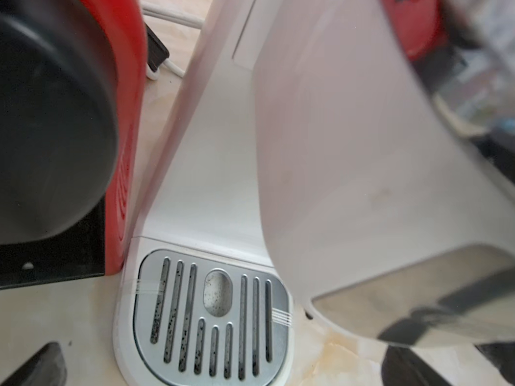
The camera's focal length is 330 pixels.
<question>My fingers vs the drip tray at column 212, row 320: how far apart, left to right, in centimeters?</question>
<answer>Left 0.8 cm.</answer>
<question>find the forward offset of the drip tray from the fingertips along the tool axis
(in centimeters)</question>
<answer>8.0 cm.</answer>
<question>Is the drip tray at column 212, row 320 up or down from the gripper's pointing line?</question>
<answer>Down.</answer>
